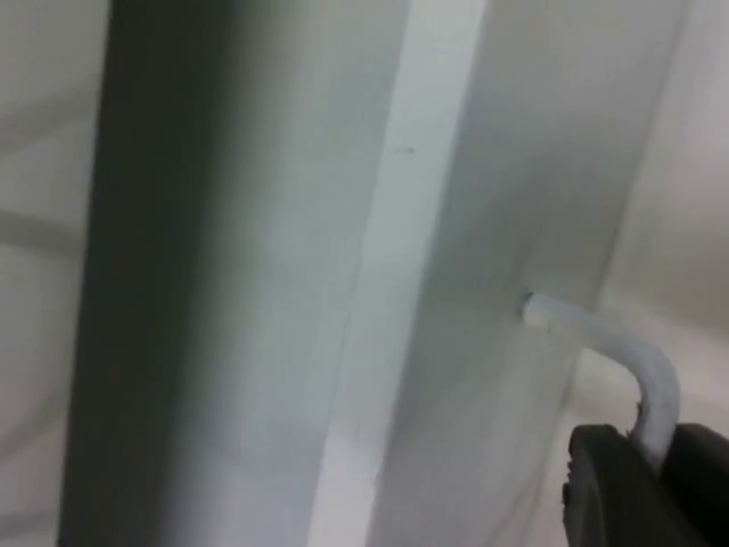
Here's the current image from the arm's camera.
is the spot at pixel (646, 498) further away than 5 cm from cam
yep

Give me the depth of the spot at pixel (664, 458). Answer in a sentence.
The distance between the lens and the spot at pixel (664, 458) is 11.0 cm.

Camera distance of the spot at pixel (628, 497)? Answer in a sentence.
The camera's distance to the spot at pixel (628, 497) comes out to 9.2 cm.

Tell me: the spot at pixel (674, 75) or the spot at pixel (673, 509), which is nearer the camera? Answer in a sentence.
When the spot at pixel (674, 75) and the spot at pixel (673, 509) are compared by distance to the camera, the closer is the spot at pixel (673, 509).

